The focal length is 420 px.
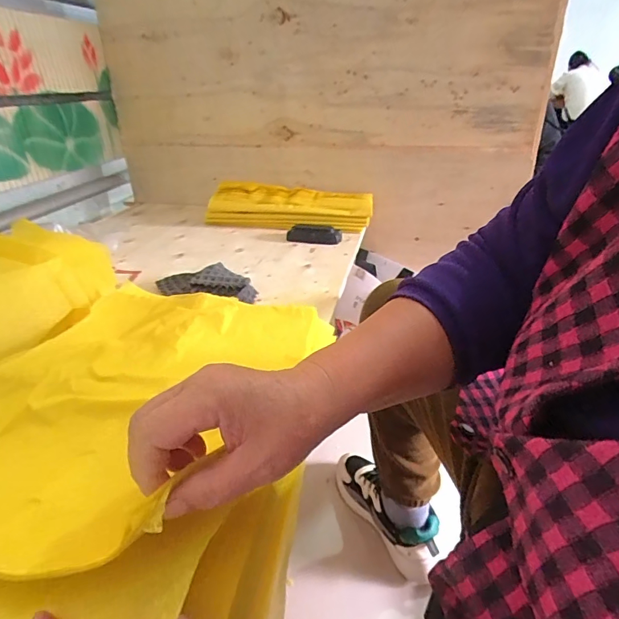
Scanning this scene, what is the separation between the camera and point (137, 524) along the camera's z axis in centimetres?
19.3

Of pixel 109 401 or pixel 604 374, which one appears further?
pixel 109 401

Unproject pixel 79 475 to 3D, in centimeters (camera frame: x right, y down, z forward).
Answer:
(-16.9, 12.1, 31.2)

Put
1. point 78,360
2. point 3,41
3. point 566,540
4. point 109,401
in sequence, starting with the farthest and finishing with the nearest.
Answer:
point 3,41
point 78,360
point 109,401
point 566,540

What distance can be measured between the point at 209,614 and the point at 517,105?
1021 mm

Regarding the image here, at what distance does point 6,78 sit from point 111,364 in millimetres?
723

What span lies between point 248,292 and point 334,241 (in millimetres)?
281

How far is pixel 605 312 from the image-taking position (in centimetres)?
19.9

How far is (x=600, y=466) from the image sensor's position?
154 millimetres

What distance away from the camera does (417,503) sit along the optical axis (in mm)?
646

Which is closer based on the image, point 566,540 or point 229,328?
point 566,540

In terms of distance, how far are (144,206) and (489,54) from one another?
898 millimetres

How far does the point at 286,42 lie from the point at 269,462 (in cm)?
98.1

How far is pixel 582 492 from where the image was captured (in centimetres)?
16.0

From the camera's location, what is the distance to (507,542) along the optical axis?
22.7cm

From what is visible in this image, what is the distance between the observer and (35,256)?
0.555m

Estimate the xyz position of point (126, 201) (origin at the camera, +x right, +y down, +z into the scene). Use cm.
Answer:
(-53.7, -31.7, 124.9)

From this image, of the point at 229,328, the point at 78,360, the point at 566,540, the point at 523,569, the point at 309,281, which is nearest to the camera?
the point at 566,540

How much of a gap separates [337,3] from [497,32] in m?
0.338

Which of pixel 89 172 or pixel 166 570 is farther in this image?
pixel 89 172

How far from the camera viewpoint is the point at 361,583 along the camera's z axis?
670 millimetres

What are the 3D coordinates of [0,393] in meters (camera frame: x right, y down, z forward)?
(-0.276, 0.075, 0.383)

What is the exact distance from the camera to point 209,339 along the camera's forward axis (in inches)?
18.63
